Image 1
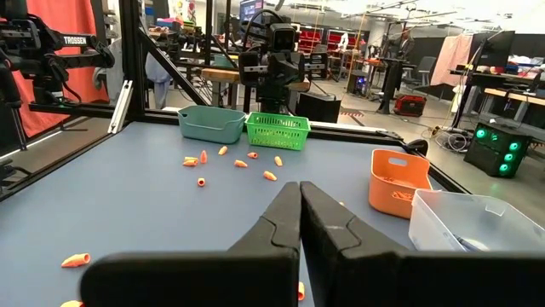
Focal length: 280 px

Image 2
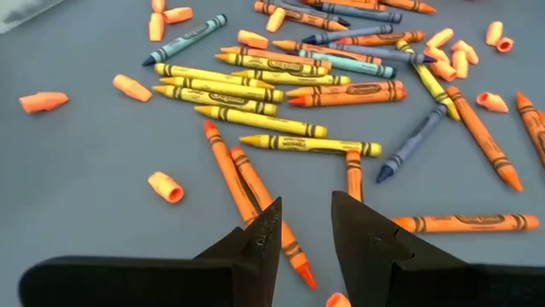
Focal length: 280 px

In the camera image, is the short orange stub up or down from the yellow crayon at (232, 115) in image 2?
Down
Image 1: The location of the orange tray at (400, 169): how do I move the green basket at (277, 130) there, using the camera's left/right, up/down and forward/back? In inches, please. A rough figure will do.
9 inches to the right, 3 inches down, 4 inches back
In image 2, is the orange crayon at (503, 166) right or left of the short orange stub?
Right
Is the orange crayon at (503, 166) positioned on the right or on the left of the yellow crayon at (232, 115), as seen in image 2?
Right
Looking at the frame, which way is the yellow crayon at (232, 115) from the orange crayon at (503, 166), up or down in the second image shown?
Up
